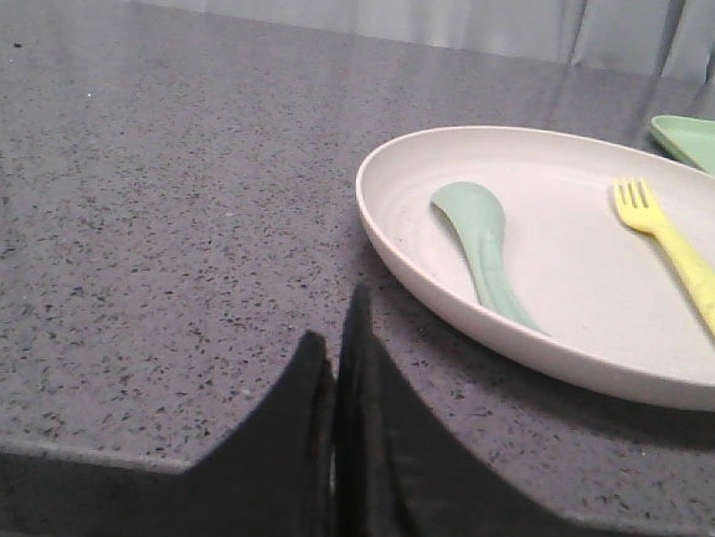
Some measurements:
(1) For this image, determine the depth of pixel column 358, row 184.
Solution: 273 mm
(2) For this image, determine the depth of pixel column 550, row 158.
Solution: 370 mm
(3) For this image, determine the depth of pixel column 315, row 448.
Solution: 85 mm
